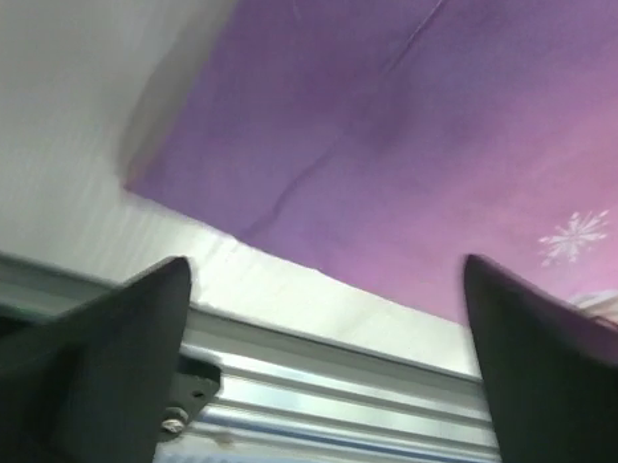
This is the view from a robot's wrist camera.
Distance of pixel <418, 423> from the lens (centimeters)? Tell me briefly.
In this image, the depth of pixel <418, 423> is roughly 35.0 cm.
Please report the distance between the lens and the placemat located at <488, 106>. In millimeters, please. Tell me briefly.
The range from the camera to the placemat located at <488, 106> is 173 mm.
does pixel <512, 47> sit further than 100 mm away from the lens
Yes
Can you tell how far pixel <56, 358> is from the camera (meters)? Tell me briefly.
Measured from the camera, pixel <56, 358> is 0.080 m away.
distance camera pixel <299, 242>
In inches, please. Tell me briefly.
The depth of pixel <299, 242> is 8.3 in.
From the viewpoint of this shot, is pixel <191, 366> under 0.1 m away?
No
